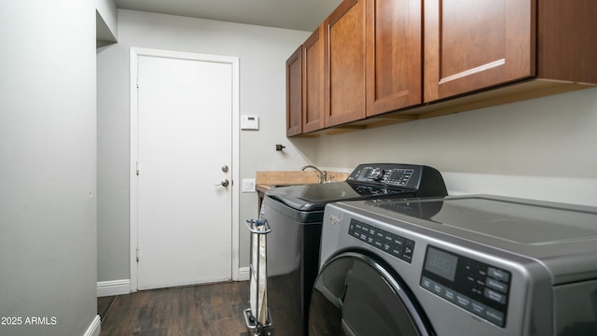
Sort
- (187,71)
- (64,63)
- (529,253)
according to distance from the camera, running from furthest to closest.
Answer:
(187,71) > (64,63) > (529,253)

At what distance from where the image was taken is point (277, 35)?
293cm

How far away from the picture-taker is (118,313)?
222 cm

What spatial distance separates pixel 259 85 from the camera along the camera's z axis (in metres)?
2.89

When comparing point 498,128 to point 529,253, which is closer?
point 529,253

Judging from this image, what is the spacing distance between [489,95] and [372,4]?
72 cm

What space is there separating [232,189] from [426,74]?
83.0 inches

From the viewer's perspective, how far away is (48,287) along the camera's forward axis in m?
1.34

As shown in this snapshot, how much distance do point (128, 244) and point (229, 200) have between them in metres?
0.93

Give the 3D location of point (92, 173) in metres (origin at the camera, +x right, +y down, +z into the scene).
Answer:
(-1.30, 0.03, 1.87)

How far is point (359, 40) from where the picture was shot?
60.7 inches

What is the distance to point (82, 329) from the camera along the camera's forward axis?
1.71 meters

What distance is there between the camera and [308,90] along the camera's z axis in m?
2.32

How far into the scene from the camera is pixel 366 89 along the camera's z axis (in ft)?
4.91

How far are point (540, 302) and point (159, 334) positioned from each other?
7.15 feet

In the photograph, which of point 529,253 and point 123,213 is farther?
point 123,213

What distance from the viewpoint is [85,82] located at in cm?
175

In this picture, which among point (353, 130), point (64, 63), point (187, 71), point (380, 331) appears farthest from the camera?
point (187, 71)

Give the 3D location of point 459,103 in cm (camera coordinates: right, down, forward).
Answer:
(65, -26, 120)

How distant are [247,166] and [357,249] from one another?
7.36 feet

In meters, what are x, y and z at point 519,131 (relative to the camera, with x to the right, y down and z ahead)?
(0.81, -0.14, 1.10)

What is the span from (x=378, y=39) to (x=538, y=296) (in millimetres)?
1268
